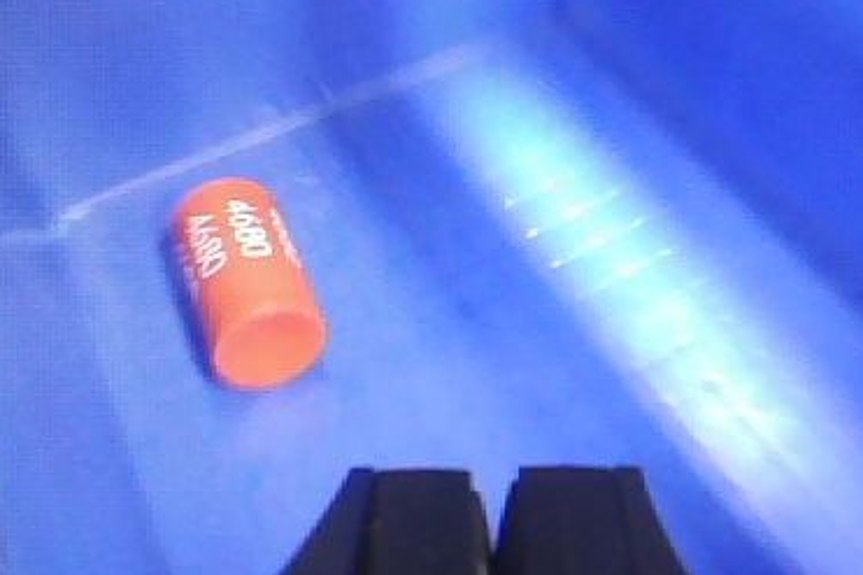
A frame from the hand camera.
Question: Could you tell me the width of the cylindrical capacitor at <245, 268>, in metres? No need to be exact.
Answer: 0.04 m.

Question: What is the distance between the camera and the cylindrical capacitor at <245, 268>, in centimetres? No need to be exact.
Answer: 46 cm.

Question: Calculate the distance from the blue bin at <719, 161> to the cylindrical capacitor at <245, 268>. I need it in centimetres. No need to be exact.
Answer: 21 cm.

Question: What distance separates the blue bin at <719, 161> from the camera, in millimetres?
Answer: 508 mm.

